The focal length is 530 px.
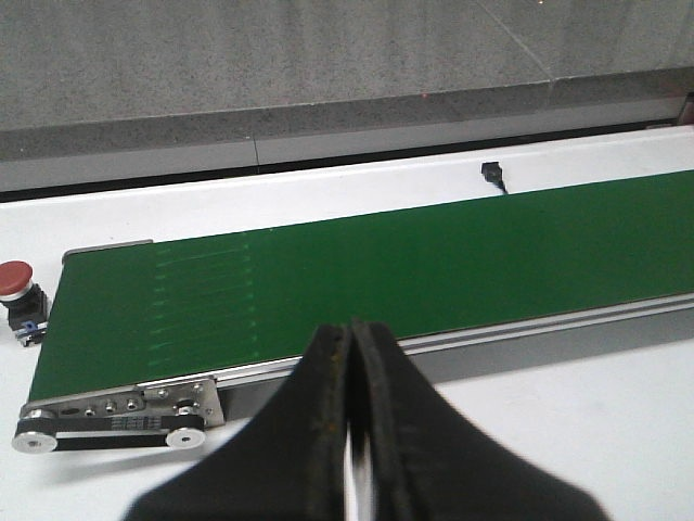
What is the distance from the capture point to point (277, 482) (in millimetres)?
61

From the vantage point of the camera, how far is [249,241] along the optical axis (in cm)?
48.8

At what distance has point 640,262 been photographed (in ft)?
1.50

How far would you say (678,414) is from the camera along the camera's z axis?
17.00 inches

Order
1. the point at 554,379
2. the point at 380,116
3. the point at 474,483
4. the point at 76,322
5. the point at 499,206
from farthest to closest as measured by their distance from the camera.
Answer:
the point at 380,116 → the point at 499,206 → the point at 554,379 → the point at 76,322 → the point at 474,483

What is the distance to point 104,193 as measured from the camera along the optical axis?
652mm

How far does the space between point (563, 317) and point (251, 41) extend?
19.83 inches

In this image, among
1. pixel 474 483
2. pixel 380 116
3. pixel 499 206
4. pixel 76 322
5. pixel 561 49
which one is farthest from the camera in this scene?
pixel 561 49

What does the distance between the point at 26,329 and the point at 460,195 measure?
470 mm

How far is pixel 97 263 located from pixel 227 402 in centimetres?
16.8

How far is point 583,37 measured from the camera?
2.433 ft

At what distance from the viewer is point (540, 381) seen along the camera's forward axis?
456mm

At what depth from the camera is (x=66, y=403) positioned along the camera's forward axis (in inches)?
14.63

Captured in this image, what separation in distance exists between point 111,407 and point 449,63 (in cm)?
55.0

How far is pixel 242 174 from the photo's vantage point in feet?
2.24

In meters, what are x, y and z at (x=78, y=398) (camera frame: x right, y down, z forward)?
(-0.187, 0.113, 0.372)

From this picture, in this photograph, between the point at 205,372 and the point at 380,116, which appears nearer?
the point at 205,372

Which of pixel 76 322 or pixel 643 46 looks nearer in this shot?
pixel 76 322

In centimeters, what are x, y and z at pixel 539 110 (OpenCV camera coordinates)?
(24.4, -16.1, 68.2)

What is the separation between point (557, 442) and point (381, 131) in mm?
403

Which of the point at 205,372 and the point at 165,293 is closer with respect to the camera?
the point at 205,372

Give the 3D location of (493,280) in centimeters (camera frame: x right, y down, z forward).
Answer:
(12.3, 3.7, 44.8)

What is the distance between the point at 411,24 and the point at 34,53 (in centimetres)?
48.1
